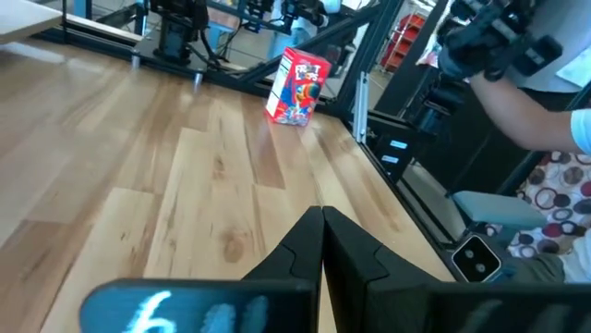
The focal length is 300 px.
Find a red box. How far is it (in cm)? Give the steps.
Pixel: (299, 87)
Edge pixels: (284, 123), (309, 54)
Size in pixels = √((309 - 284)² + (123 - 54)²) = 73 px
Physical size ≈ 12.1 cm
Distance = focal length · physical size / size in pixels = 300 · 12.1 / 73 = 49.7 cm
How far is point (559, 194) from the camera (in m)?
1.604
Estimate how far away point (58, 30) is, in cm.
47.7
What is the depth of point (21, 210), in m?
0.219
